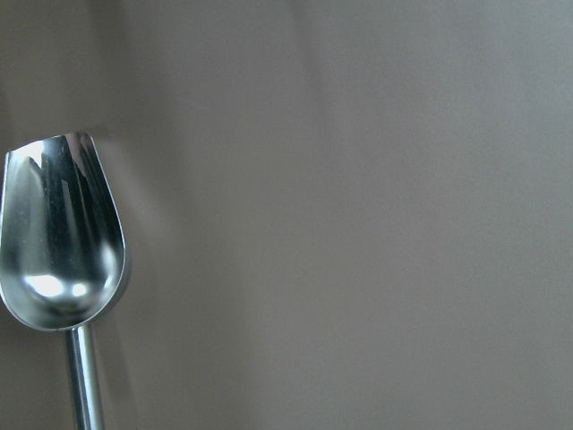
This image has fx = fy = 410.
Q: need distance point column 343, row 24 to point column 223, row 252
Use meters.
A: around 0.199m
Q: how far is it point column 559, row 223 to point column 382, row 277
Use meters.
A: around 0.139m
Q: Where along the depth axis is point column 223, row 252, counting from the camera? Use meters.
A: around 0.329m
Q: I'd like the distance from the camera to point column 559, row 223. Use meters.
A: around 0.315m
